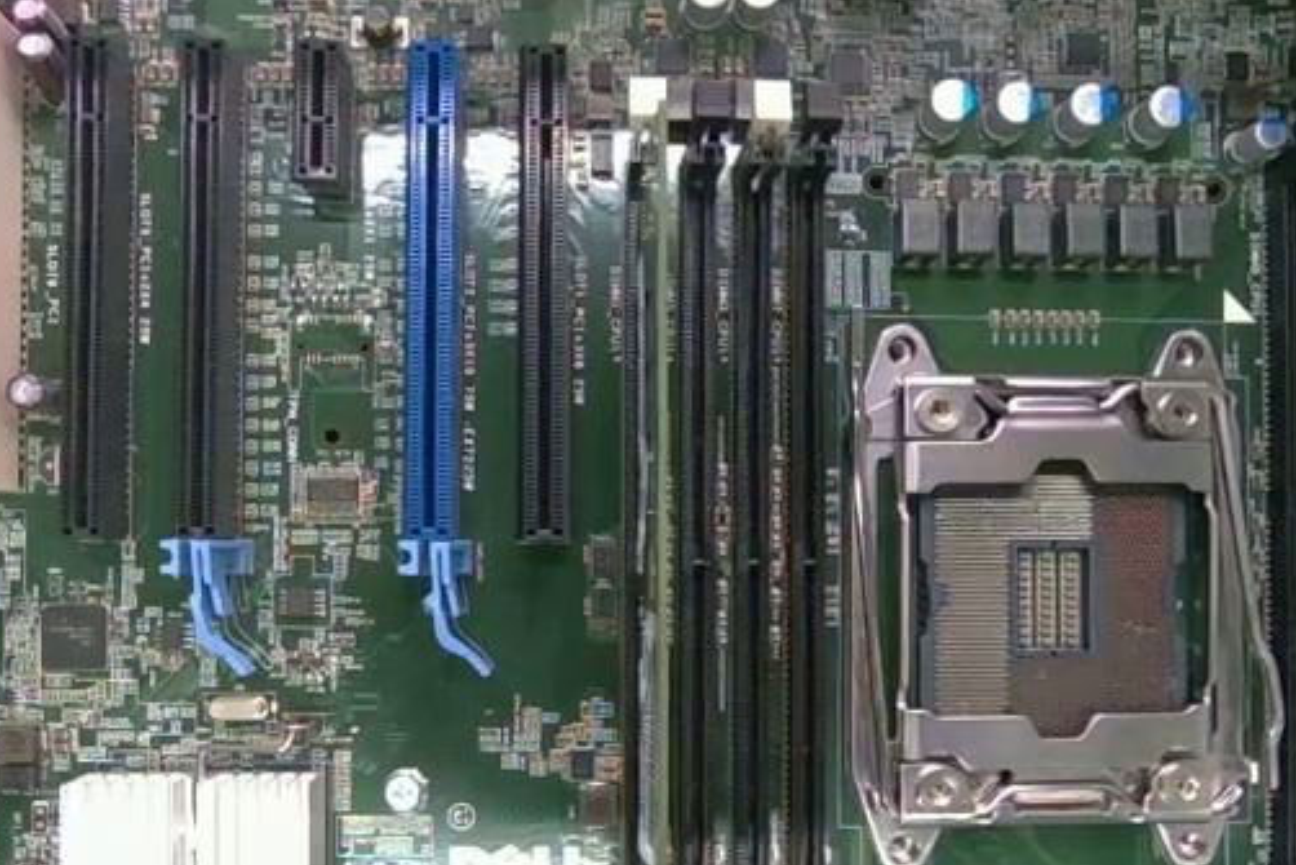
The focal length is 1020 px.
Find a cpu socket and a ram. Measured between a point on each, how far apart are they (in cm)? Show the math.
Cpu socket: at (1054, 592), depth ≈ 19.2 cm
Ram: at (662, 535), depth ≈ 19.1 cm
Difference in the image plane ≈ 7.5 cm
Depth difference = 19.2 - 19.1 = 0.1 cm
Distance = √(difference in the image plane² + depth difference²) = √(7.5² + 0.1²) = 7.5 cm
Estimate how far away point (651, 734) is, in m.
0.190
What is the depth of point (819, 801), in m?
0.190
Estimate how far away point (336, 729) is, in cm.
19.0
